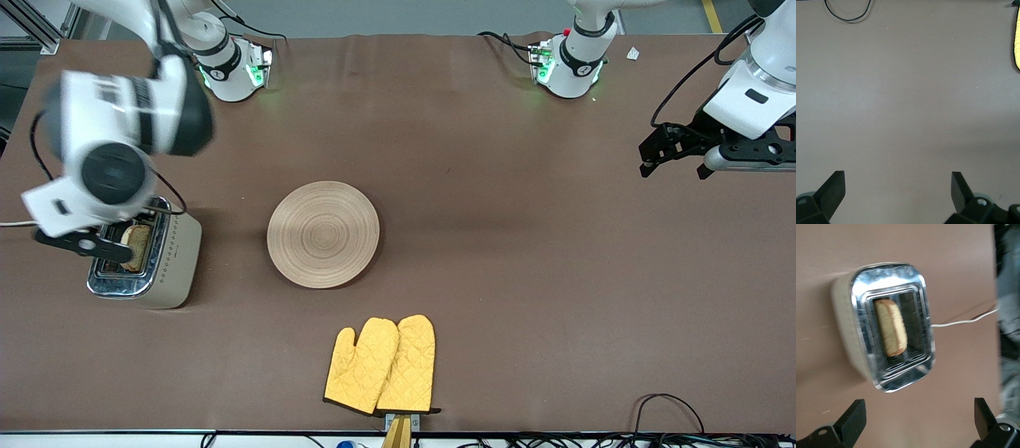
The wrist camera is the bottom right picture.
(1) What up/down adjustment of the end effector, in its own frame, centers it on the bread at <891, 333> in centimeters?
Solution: Up: 4.3 centimetres
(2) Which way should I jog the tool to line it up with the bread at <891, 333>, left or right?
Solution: Left
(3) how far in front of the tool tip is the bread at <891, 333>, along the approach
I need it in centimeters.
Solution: 16.4 centimetres
